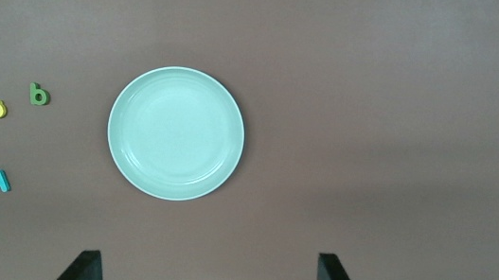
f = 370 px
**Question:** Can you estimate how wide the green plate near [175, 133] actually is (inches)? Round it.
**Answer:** Close to 8 in.

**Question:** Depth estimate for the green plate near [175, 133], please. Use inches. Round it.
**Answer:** About 22 in.

